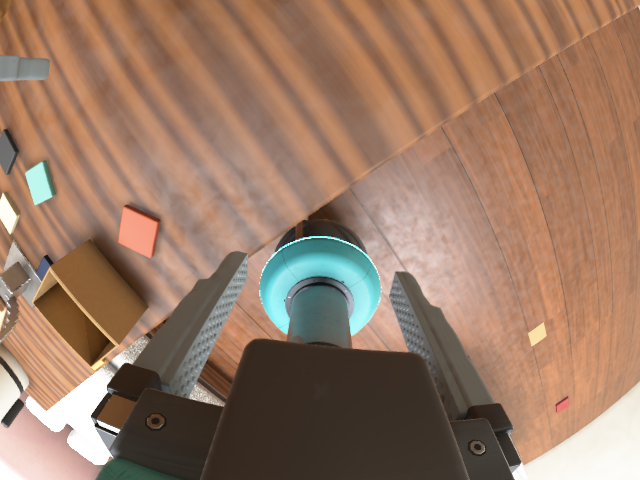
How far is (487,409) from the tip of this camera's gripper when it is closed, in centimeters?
11.3

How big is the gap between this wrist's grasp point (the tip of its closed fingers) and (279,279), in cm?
66.7

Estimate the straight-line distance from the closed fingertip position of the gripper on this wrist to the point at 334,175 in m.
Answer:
0.214

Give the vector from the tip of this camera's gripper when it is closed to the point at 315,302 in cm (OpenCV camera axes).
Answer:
(-1.1, 13.1, 56.1)

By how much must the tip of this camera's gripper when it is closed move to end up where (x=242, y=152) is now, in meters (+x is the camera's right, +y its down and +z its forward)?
(-0.093, -0.125, 0.180)

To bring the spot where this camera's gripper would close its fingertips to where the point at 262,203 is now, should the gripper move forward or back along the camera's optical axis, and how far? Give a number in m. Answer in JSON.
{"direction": "forward", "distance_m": 0.205}

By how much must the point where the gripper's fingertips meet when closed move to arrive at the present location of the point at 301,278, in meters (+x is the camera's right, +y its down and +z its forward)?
(-0.050, 0.084, 0.649)

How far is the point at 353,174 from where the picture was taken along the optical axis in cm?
35.7

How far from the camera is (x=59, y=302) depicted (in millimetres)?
380

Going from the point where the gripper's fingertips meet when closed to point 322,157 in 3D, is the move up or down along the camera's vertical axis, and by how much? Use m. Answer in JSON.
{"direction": "up", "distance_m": 0.117}

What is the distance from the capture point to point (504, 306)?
4.368 ft

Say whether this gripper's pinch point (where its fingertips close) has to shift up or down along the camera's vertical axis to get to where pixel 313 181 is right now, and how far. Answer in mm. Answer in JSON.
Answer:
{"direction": "up", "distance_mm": 90}

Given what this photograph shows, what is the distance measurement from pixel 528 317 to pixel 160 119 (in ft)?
5.872

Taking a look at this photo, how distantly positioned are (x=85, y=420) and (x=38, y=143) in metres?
1.575

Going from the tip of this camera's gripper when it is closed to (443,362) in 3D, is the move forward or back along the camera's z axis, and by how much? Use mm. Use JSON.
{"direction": "back", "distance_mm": 74}

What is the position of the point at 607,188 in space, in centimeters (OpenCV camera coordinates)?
(149.5, -26.8, 107.2)

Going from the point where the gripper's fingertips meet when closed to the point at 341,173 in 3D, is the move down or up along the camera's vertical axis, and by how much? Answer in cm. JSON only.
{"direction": "up", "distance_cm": 9.9}

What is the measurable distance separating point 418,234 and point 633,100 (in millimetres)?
1488

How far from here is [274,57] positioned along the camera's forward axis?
30.4 centimetres

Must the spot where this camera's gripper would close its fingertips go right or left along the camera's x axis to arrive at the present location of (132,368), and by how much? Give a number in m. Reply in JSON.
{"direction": "left", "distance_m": 0.051}
